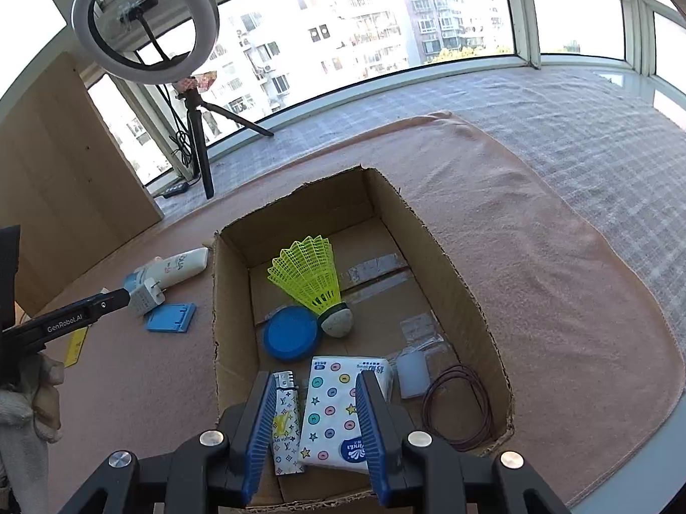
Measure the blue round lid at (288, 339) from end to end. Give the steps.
Physical size ≈ 5.1 cm
Endpoints: (275, 359), (308, 309)
Apparent size = √((308 - 275)² + (359 - 309)²) = 60 px
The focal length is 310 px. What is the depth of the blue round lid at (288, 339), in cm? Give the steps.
Distance = focal length · physical size / apparent size = 310 · 5.1 / 60 = 26.4 cm
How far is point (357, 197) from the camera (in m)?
0.303
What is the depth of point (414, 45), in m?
0.493
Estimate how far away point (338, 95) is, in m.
0.556
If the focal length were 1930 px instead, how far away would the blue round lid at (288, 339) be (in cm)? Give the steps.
Distance = focal length · physical size / apparent size = 1930 · 5.1 / 60 = 164.1 cm
